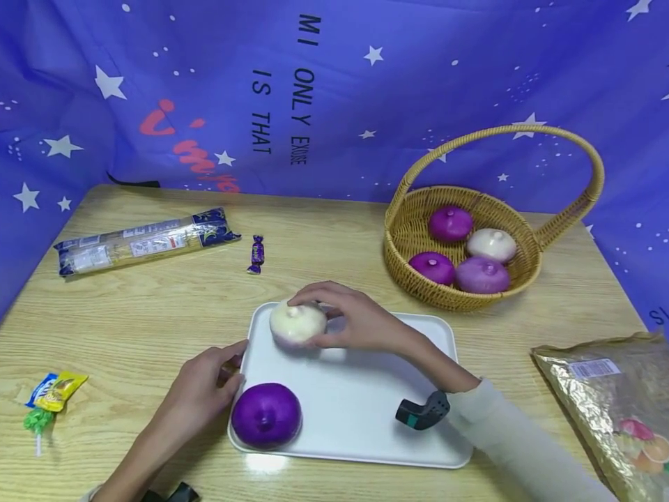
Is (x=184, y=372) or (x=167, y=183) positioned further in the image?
(x=167, y=183)

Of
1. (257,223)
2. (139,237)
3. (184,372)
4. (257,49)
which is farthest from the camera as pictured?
(257,223)

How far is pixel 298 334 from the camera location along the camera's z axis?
0.438m

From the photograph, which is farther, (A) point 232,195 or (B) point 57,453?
(A) point 232,195

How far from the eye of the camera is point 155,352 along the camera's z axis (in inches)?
18.69

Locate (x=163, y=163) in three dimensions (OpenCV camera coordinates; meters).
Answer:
(-0.285, -0.163, 0.561)

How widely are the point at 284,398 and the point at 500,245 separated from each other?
435 mm

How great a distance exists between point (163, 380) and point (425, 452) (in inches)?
13.85

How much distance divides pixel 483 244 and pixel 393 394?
31.3 centimetres

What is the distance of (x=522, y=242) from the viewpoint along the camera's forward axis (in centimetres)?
60.2

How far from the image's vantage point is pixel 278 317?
1.477 ft

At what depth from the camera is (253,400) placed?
39.3cm

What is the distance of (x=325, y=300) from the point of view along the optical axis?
44.0cm

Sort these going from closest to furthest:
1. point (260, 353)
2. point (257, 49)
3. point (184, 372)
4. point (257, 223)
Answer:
point (184, 372) → point (257, 49) → point (260, 353) → point (257, 223)

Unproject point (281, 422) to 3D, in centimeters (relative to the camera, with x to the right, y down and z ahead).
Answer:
(-6.0, 21.3, 38.1)

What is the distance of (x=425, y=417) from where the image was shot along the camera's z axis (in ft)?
1.229

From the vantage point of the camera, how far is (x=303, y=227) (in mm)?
653

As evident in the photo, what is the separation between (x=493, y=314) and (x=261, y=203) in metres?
0.474

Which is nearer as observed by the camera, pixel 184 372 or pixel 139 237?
pixel 184 372

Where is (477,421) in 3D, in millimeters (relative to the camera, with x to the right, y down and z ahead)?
(149, 197, 363)

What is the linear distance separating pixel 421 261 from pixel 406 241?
0.096 m

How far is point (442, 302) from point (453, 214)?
181 mm

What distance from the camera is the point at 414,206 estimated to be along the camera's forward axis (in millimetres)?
660
